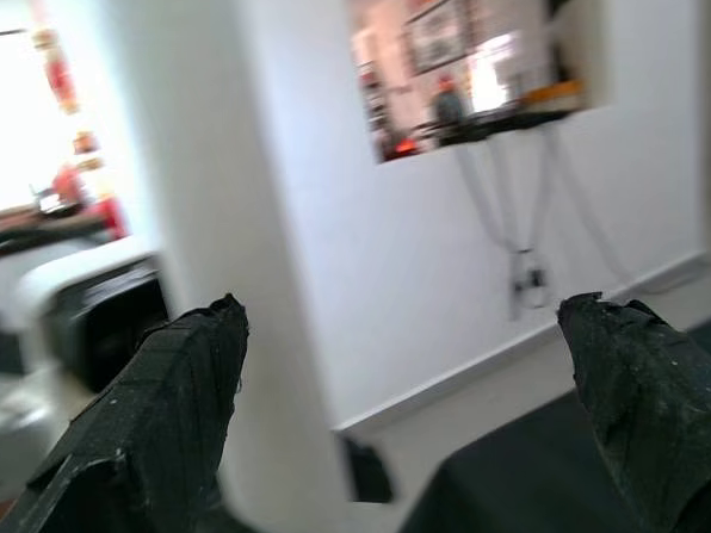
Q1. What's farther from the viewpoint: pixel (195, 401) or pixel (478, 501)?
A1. Pixel (478, 501).

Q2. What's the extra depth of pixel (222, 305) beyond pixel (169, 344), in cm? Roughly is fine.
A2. Roughly 2 cm.

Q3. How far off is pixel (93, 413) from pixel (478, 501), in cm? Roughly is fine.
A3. Roughly 31 cm.

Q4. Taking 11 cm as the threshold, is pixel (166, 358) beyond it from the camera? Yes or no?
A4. No.

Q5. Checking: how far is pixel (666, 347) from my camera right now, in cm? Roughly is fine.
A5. Roughly 8 cm.

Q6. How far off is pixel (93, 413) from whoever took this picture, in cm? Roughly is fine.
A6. Roughly 7 cm.

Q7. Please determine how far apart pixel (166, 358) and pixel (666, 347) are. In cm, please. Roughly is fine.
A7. Roughly 8 cm.

